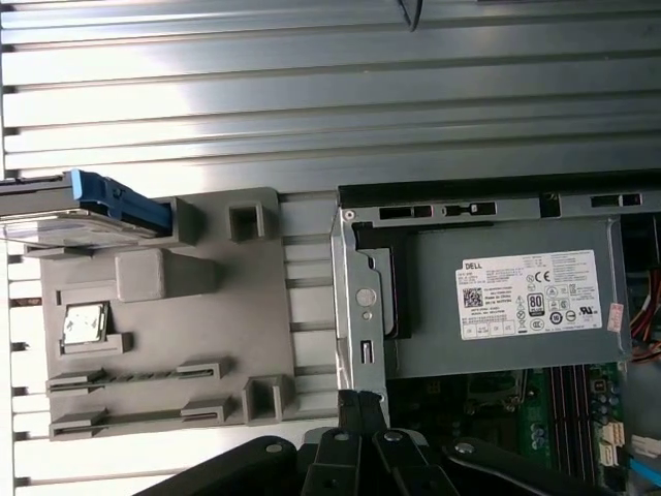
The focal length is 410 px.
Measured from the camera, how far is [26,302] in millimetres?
371

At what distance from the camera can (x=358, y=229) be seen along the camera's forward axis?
208mm

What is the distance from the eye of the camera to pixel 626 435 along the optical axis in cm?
36.4

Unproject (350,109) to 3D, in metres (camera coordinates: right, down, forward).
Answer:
(0.019, -0.135, 0.381)

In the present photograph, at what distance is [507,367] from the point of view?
8.52 inches

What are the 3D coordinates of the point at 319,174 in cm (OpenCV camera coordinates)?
(-1.0, -7.3, 37.8)

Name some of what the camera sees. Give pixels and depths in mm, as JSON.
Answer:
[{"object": "grey tray", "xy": [248, 310], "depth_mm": 365}, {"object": "disk", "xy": [79, 213], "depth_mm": 225}]

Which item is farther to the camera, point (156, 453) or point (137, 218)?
point (156, 453)

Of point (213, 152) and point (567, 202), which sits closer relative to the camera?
point (567, 202)

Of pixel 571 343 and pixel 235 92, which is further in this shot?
pixel 235 92

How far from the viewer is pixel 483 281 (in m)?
0.218

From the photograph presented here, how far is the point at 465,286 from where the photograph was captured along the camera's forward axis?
0.713ft

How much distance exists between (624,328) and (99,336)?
382mm

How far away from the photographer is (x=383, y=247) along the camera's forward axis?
20.6cm

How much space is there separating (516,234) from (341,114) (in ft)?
0.722

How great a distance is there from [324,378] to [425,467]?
0.930 ft

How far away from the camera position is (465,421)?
0.349 m

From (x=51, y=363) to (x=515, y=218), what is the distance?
15.44 inches
